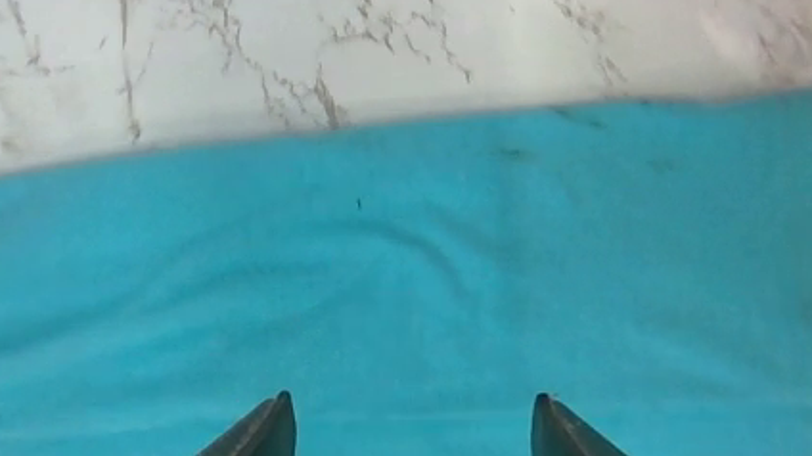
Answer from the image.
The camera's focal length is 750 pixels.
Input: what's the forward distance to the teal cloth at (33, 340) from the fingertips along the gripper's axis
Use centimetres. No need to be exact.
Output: The teal cloth at (33, 340) is 10 cm ahead.
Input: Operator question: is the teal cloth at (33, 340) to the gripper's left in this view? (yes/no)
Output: yes
